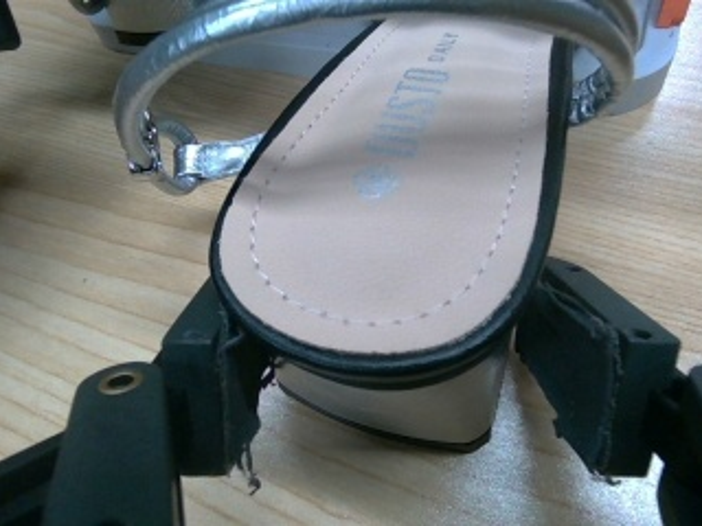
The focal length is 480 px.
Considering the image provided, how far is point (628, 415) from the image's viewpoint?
0.065m

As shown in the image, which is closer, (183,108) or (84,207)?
(84,207)

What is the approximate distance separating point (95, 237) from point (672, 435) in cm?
15.8

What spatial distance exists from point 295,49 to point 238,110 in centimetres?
3.1

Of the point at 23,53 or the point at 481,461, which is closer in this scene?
the point at 481,461

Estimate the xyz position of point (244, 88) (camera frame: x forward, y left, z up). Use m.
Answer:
(0.183, 0.041, 0.067)

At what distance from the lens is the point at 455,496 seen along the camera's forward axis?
0.321ft

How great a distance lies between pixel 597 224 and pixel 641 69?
5.3 centimetres

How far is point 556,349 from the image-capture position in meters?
0.079

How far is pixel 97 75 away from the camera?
0.205 m

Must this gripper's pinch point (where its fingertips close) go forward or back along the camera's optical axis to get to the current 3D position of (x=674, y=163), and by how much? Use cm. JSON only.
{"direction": "forward", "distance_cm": 2.1}

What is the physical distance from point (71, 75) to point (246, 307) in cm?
20.0

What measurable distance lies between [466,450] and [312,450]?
0.111 ft

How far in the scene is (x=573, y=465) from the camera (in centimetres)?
9.7

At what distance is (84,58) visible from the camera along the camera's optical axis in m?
0.215

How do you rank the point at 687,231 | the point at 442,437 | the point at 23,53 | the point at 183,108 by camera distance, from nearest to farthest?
the point at 442,437
the point at 687,231
the point at 183,108
the point at 23,53

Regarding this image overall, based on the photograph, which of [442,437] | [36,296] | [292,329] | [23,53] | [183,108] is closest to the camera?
[292,329]

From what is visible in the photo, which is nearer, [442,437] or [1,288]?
[442,437]

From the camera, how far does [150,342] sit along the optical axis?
0.129 meters

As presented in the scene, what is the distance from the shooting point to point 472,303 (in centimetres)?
6.2

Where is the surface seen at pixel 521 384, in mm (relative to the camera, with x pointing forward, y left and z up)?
(107, -38, -27)

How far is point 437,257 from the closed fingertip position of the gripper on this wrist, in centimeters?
4.6

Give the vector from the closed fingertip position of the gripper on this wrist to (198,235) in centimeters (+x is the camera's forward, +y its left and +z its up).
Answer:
(3.5, 5.6, 1.5)

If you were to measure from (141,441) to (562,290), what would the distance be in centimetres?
6.6

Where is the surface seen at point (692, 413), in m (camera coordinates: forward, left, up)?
(0.057, -0.041, -0.018)

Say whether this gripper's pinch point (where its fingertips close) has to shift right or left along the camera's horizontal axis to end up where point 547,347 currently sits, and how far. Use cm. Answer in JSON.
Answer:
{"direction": "right", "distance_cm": 2.4}

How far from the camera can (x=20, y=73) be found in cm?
21.7
